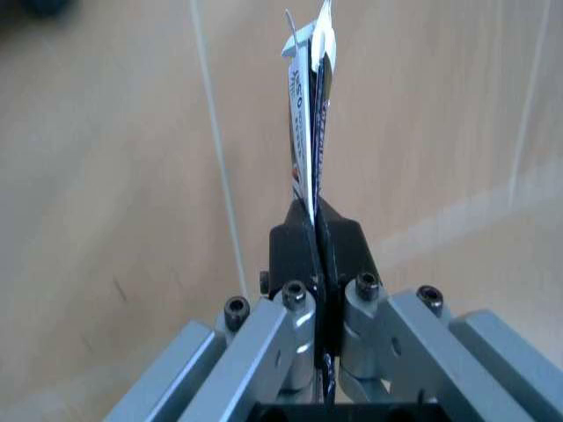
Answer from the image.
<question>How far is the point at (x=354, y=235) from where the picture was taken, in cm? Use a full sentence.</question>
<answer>The camera is separated from the point at (x=354, y=235) by 11.4 cm.</answer>
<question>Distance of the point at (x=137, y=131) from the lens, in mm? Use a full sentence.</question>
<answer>Looking through the camera, the point at (x=137, y=131) is about 272 mm away.</answer>
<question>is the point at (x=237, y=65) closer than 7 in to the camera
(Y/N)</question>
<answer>N</answer>
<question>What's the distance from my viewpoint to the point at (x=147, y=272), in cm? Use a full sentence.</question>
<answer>From where the picture was taken, the point at (x=147, y=272) is about 22.4 cm away.</answer>
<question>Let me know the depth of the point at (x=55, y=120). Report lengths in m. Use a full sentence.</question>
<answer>The point at (x=55, y=120) sits 0.293 m from the camera.</answer>
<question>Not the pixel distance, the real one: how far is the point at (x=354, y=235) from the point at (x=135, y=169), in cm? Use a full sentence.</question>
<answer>The real-world distance between the point at (x=354, y=235) and the point at (x=135, y=169) is approximately 21.9 cm.</answer>
